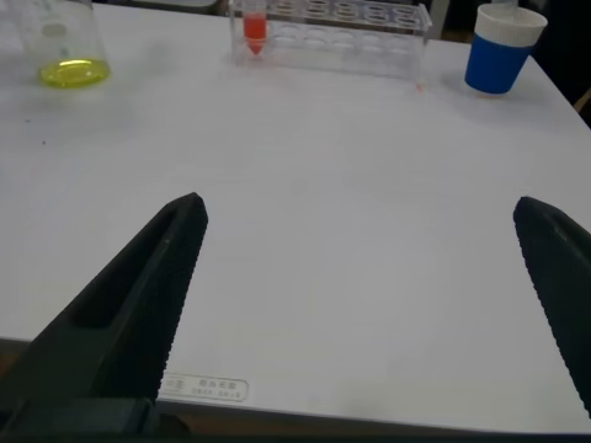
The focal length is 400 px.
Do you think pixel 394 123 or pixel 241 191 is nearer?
pixel 241 191

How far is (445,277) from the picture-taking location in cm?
28.1

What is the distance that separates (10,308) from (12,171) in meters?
0.147

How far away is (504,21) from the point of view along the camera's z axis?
0.419 m

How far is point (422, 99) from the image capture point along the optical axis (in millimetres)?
476

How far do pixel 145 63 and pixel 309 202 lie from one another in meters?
0.321

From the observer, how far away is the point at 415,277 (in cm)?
28.0

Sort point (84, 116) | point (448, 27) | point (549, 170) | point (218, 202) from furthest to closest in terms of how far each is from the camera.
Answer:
point (448, 27) > point (84, 116) > point (549, 170) > point (218, 202)

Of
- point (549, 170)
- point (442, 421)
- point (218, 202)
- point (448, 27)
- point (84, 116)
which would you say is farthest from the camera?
point (448, 27)

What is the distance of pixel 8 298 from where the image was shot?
26.1 cm

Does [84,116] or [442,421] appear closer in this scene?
[442,421]

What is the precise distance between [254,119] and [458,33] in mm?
2972

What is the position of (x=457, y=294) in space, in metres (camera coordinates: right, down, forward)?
(0.113, 0.051, 0.270)

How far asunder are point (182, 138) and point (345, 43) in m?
0.241

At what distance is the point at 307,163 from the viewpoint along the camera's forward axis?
0.374 meters

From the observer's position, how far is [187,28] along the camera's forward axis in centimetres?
60.0

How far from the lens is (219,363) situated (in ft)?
0.762

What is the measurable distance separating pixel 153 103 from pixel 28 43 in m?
0.132

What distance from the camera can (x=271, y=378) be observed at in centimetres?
22.6

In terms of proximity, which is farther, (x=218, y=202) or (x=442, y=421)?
(x=218, y=202)

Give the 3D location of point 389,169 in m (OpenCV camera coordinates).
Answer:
(0.089, -0.049, 0.372)

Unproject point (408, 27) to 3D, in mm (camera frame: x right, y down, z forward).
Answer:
(141, -242, 490)

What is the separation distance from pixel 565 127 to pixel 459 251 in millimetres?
275
